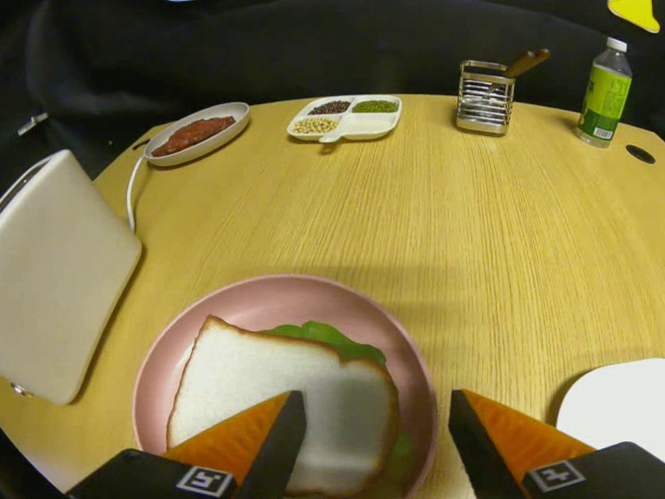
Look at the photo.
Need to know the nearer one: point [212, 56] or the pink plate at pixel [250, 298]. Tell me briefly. Pretty sure it's the pink plate at pixel [250, 298].
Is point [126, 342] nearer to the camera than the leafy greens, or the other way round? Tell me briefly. That's the leafy greens.
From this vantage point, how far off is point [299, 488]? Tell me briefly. It's about 12.2cm away.
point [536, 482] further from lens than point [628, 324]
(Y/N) N
